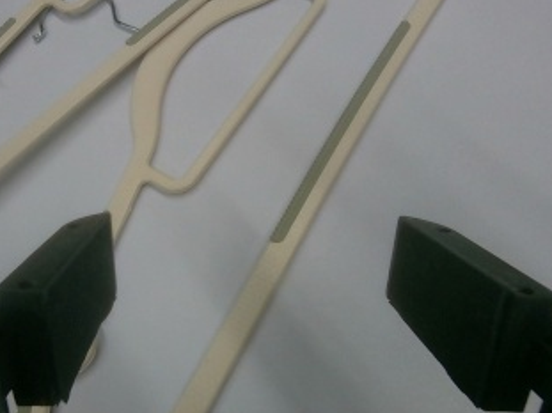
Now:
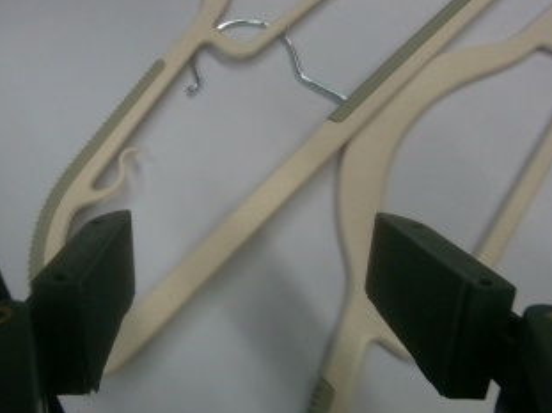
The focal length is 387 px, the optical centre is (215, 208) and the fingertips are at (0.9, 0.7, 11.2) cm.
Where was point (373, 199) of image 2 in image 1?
[155, 94]
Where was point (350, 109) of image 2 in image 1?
[142, 35]
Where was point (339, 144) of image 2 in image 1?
[131, 59]
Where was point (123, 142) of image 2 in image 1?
out of view
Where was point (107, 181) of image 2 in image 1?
out of view
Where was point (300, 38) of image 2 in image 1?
out of view
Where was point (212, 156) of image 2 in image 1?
[47, 80]
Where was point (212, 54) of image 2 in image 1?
[54, 14]
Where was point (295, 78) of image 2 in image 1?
[115, 25]
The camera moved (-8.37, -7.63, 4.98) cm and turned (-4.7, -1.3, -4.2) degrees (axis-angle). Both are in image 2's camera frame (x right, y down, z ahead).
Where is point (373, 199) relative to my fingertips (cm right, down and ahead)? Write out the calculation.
Same point in image 1: (155, 94)
Lens distortion: small
With the camera's turn undone = (155, 94) rotated by (4.7, 1.3, 4.2) degrees = (172, 55)
Shift in x = 172 − 373 = -201 px
Pixels from centre = 172 − 215 = -43 px
Depth = (focal length × move right − pixels from centre × move ahead) ÷ shift = (387 × (-8.37) − (-43) × 4.98) ÷ (-201) = (-3239.19 − (-214.14)) ÷ (-201) = -3025.05 ÷ (-201) = 15.1 cm
Right of the camera = (x − centre x) × depth ÷ focal length = (373 − 215) × 15.1 ÷ 387 = 6.2 cm
Down from the camera = (y − centre y) × depth ÷ focal length = (199 − 208) × 15.1 ÷ 387 = -0.4 cm
Offset = (right, down, depth) − fingertips = (6.2, -0.4, 15.1) − (0.9, 0.7, 11.2) = (5.3, -1.1, 3.9) cm
Would the fingertips close on that exact spot? no
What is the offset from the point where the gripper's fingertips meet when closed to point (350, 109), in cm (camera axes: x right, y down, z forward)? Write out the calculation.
Same point in image 1: (142, 35)
Lens distortion: small
With the camera's turn undone = (142, 35) rotated by (4.7, 1.3, 4.2) degrees = (163, -9)
Shift in x = 163 − 350 = -187 px
Pixels from centre = 163 − 215 = -52 px
Depth = (focal length × move right − pixels from centre × move ahead) ÷ shift = (387 × (-8.37) − (-52) × 4.98) ÷ (-187) = (-3239.19 − (-258.96)) ÷ (-187) = -2980.23 ÷ (-187) = 15.9 cm
Right of the camera = (x − centre x) × depth ÷ focal length = (350 − 215) × 15.9 ÷ 387 = 5.5 cm
Down from the camera = (y − centre y) × depth ÷ focal length = (109 − 208) × 15.9 ÷ 387 = -4.1 cm
Offset = (right, down, depth) − fingertips = (5.5, -4.1, 15.9) − (0.9, 0.7, 11.2) = (4.6, -4.8, 4.7) cm
Would the fingertips close on that exact spot? no
